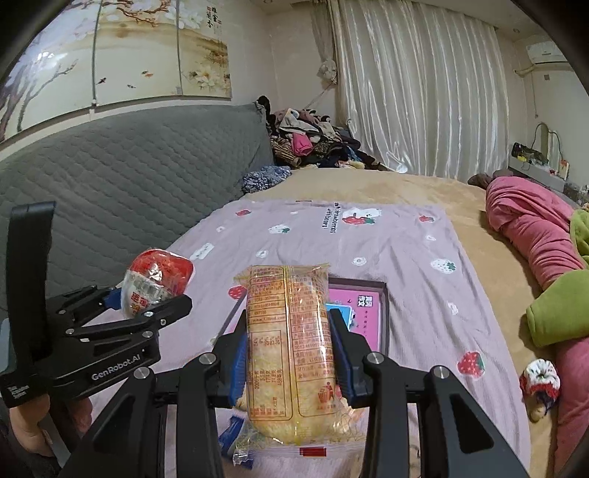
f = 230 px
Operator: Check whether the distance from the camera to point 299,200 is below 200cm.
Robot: yes
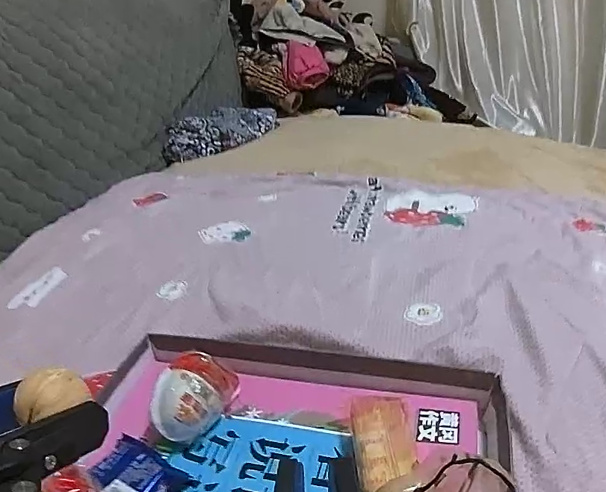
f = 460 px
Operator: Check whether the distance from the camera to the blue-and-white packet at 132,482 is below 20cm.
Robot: no
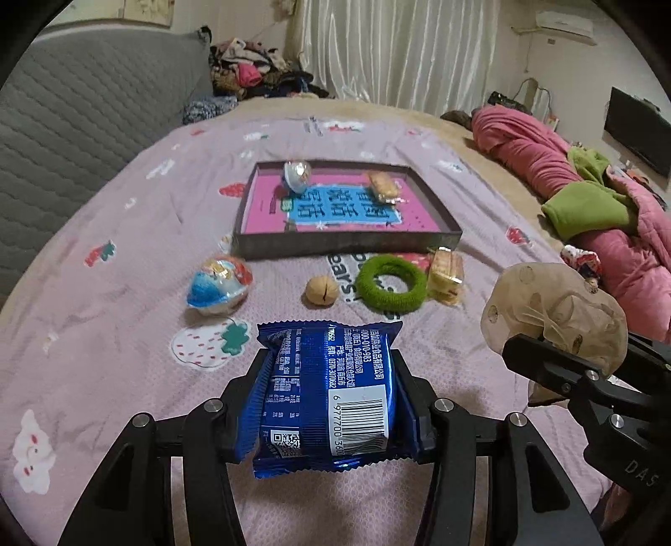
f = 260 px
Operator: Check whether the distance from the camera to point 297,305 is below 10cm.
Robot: no
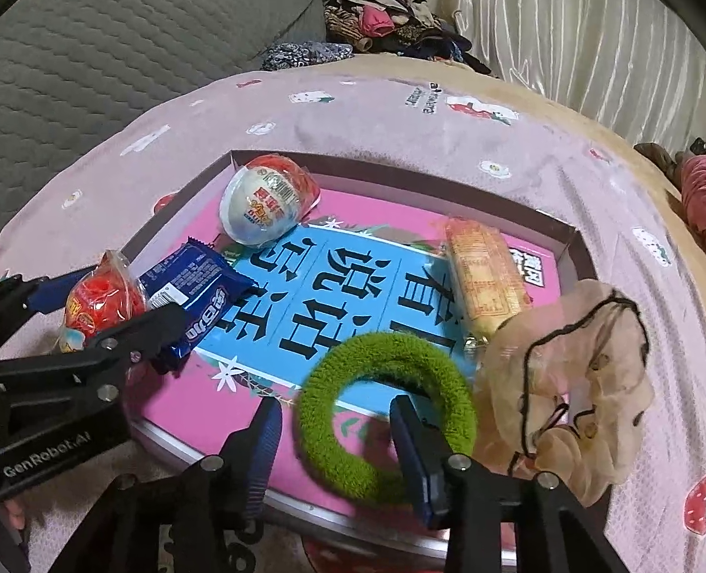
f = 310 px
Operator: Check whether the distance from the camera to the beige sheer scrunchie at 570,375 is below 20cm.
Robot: yes
